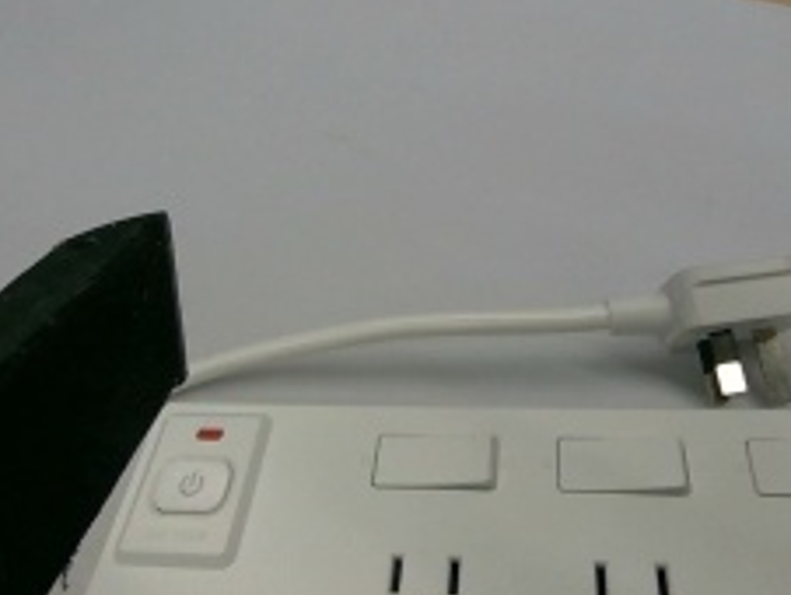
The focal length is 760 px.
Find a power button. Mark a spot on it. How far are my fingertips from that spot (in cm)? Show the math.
Where the fingertips would meet: pixel (514, 233), depth ≈ 11.2 cm
Power button: pixel (194, 477), depth ≈ 18.3 cm
Forward = object depth - fingertip depth = 18.3 - 11.2 = 7.1 cm
Right of the fingertips ≈ -7.1 cm
Down from the fingertips ≈ 6.3 cm
Straight-line distance = √(forward² + right² + down²) = √(7.1² + (-7.1)² + 6.3²) = 11.9 cm
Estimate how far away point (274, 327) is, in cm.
24.9
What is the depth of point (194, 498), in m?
0.18
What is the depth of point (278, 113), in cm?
33.8
